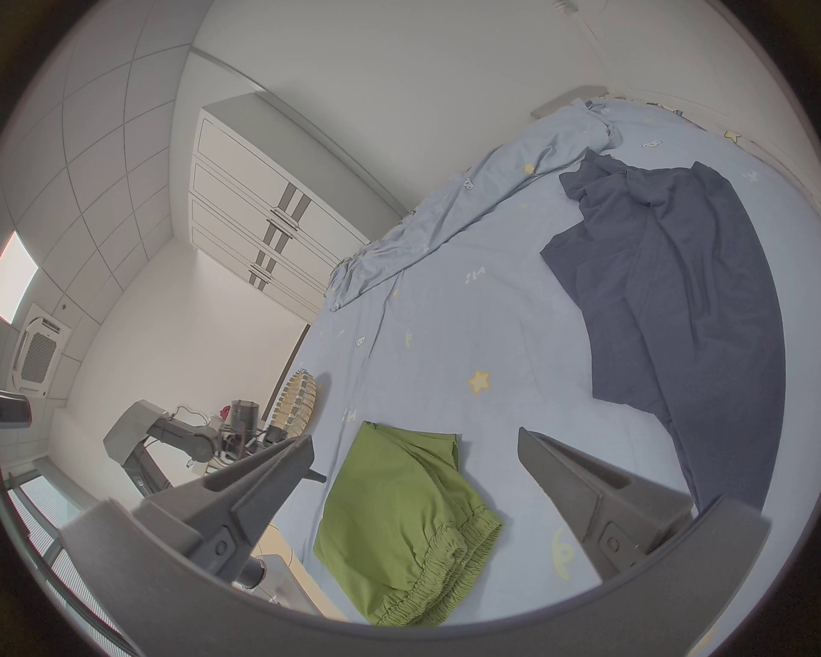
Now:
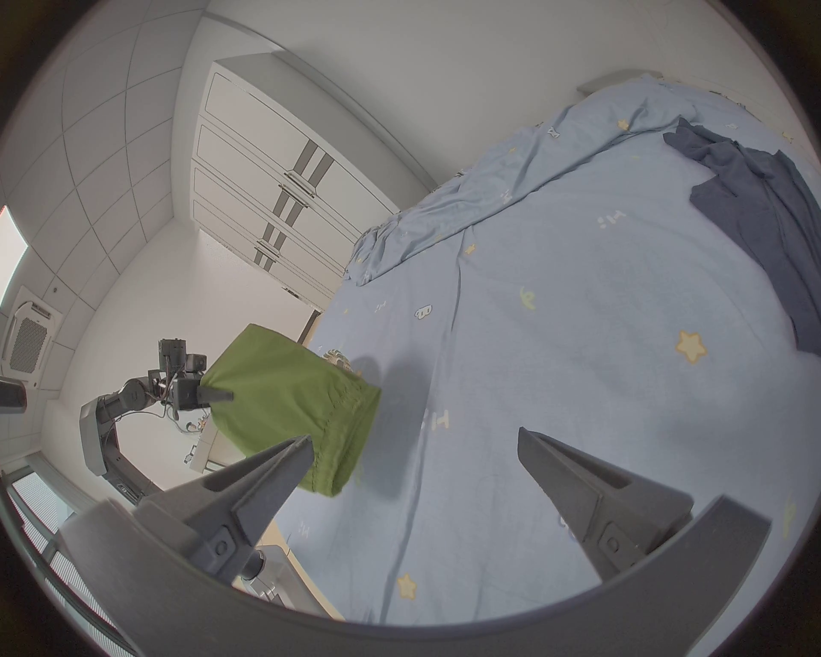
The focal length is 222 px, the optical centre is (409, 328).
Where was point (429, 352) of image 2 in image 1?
[356, 372]
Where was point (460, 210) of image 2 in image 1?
[397, 256]
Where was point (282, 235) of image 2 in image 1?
[273, 260]
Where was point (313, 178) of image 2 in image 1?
[295, 214]
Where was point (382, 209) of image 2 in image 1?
[355, 241]
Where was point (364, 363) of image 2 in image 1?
[324, 378]
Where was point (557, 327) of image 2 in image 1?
[414, 360]
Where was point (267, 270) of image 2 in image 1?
[261, 289]
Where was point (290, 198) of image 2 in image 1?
[277, 230]
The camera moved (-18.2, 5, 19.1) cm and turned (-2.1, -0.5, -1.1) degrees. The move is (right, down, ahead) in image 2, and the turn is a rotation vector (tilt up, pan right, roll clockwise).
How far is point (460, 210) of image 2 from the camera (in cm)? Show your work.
Same point in image 1: (397, 256)
Lens distortion: too large to triangulate
Depth by eye ≈ 60.2 cm
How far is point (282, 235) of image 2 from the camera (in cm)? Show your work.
Same point in image 1: (273, 260)
Lens distortion: too large to triangulate
Depth by eye ≈ 154.3 cm
